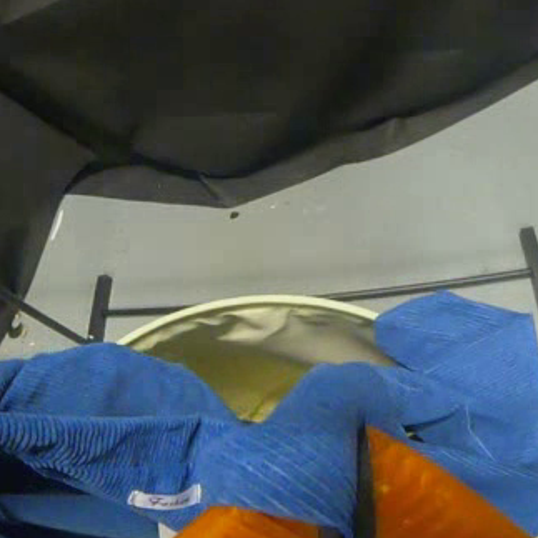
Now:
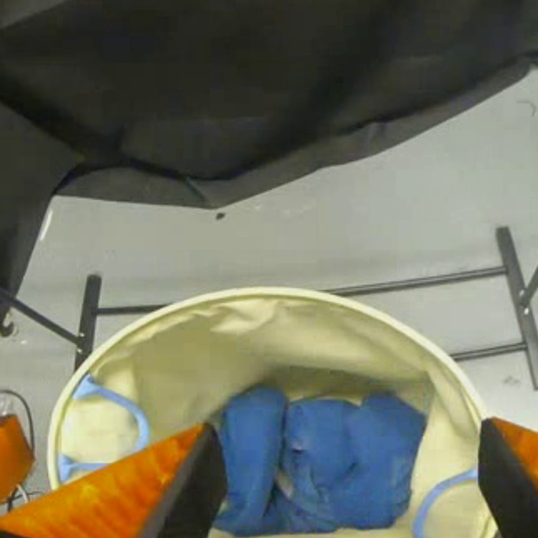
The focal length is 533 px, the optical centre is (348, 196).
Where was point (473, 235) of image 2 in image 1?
[497, 236]
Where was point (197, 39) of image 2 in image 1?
[210, 33]
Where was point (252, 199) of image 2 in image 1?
[268, 197]
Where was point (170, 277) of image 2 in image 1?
[183, 278]
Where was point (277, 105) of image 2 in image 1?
[293, 102]
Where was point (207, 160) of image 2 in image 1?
[221, 158]
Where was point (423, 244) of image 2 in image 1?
[445, 244]
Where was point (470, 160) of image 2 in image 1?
[493, 158]
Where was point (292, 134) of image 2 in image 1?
[309, 131]
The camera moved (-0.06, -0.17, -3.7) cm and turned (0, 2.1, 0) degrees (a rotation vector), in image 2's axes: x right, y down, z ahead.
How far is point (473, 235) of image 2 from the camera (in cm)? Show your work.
Same point in image 1: (497, 236)
Lens distortion: too large to triangulate
Estimated depth ≈ 103.8 cm
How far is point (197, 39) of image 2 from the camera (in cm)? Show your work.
Same point in image 1: (210, 33)
Lens distortion: too large to triangulate
Estimated depth ≈ 93.6 cm
